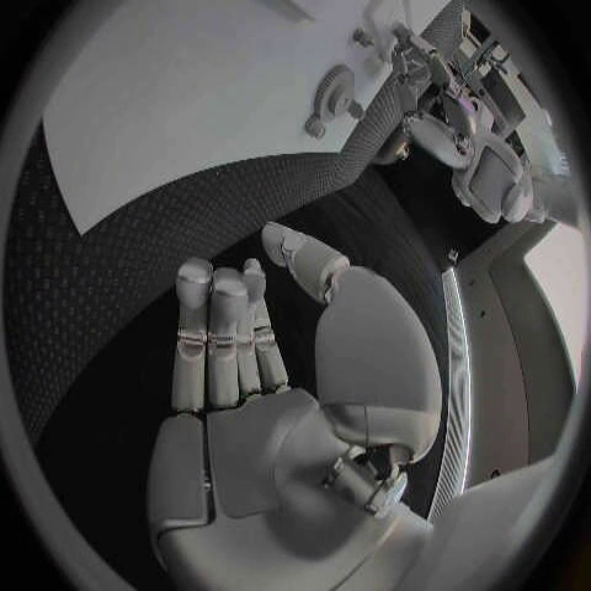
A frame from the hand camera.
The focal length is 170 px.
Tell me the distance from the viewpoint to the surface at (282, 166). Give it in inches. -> 7.9 inches
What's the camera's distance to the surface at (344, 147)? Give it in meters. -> 0.292 meters
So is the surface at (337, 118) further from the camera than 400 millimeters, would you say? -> no
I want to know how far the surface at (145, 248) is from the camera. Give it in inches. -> 4.5 inches
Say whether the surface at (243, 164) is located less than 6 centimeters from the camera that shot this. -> no
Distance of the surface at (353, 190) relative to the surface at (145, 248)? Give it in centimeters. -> 216.9 centimeters
